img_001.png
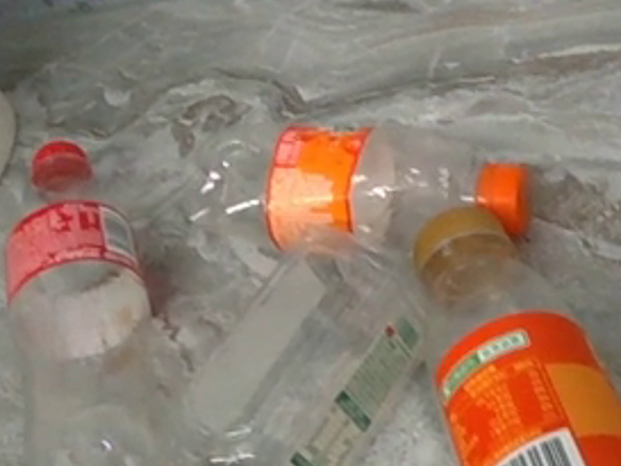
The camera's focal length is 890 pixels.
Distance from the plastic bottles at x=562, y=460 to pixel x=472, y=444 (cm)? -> 3.3cm
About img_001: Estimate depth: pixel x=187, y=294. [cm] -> 46.0cm
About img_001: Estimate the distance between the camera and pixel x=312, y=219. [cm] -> 39.2cm
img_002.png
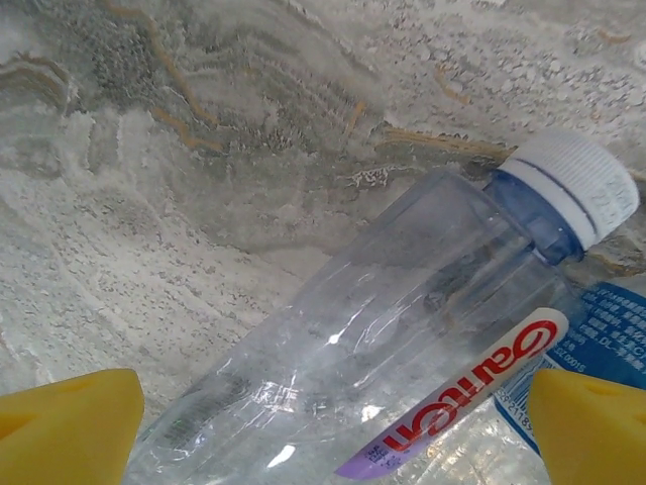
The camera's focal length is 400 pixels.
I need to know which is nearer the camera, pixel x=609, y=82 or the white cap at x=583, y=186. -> the white cap at x=583, y=186
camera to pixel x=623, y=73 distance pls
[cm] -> 12.5cm
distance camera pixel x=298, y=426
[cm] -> 14.9cm
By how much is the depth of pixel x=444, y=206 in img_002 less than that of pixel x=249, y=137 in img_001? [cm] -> 38.6cm
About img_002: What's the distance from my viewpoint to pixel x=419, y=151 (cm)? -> 13.4cm
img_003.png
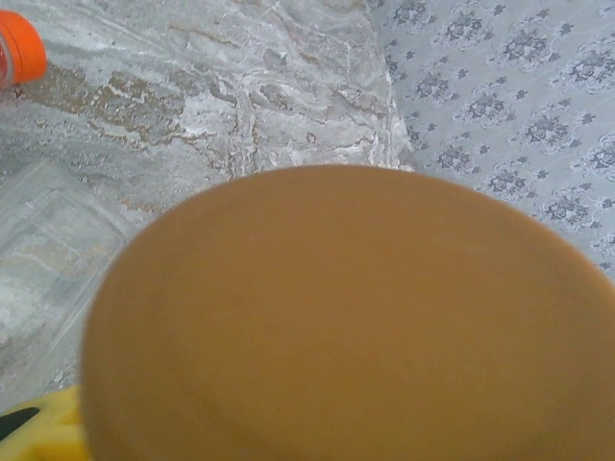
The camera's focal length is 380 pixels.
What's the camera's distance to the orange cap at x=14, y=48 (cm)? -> 16.3cm
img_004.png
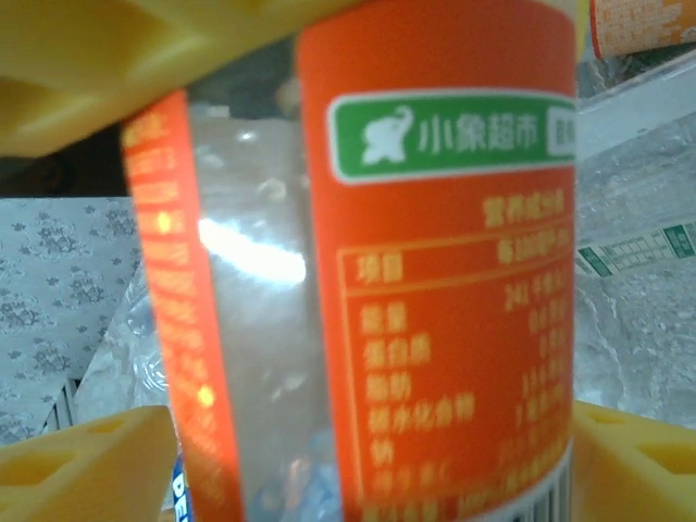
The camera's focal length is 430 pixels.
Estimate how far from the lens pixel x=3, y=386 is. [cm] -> 60.2cm
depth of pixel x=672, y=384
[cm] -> 15.2cm
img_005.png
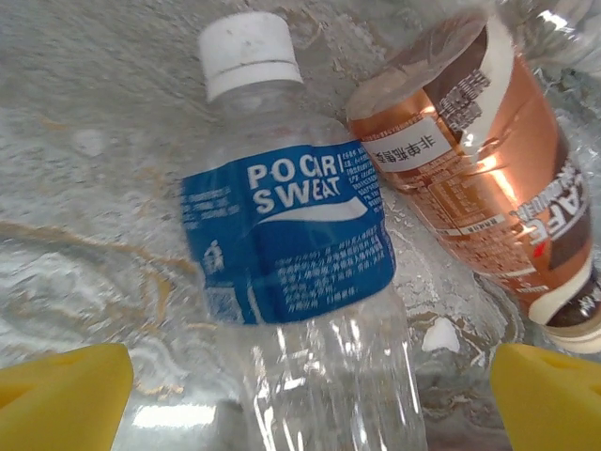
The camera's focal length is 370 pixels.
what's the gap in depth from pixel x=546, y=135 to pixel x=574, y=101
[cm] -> 7.7cm
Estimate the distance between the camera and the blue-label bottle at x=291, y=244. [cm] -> 9.7cm
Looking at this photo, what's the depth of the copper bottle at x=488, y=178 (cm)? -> 11.5cm
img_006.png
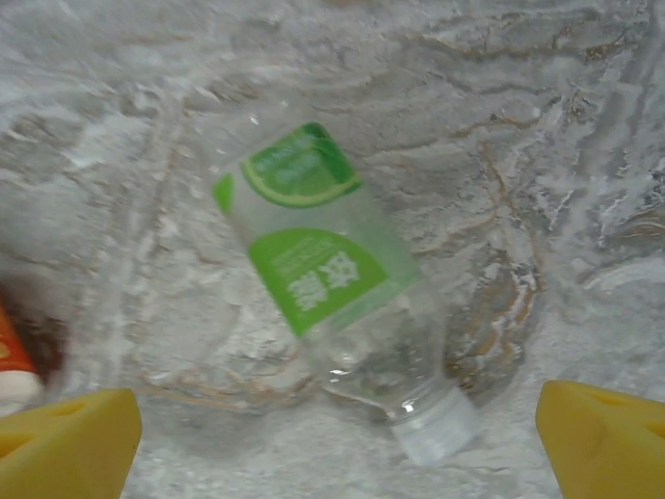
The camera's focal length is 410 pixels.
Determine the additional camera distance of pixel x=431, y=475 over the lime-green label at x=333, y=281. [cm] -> 3.5cm
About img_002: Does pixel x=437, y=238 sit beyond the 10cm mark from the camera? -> yep
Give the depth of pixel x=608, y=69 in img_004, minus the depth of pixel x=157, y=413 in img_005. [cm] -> 6.1cm
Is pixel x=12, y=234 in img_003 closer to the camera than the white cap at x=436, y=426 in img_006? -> nope
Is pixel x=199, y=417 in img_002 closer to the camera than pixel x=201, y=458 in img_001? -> yep
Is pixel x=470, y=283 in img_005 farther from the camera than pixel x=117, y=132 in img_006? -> nope
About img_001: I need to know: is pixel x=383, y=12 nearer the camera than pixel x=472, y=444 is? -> nope
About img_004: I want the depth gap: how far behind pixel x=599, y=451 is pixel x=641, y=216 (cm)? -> 11.0cm
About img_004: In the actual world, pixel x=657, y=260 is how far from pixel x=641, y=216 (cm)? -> 2.1cm
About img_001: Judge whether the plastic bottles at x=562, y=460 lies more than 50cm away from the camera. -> nope
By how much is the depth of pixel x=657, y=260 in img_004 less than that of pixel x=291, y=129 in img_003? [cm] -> 17.9cm
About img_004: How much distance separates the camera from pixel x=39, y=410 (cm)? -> 63.9cm
